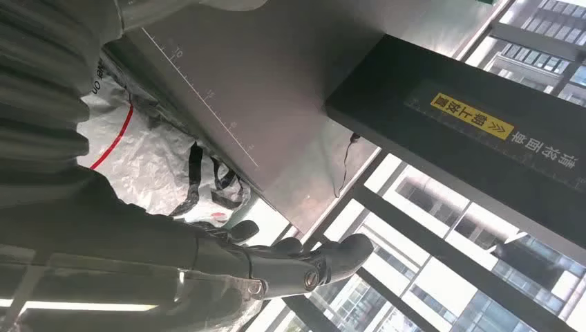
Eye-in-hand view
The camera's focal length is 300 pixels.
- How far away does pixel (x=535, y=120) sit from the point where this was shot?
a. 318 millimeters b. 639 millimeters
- a
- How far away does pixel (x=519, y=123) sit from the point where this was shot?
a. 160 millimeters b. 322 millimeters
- b
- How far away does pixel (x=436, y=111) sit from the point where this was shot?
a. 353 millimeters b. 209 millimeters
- a
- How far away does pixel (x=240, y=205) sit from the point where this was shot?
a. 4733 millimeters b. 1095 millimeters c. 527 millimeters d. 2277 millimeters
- c
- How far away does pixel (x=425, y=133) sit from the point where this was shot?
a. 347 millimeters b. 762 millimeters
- a
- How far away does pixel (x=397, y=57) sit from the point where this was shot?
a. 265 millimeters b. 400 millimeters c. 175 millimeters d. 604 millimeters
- b
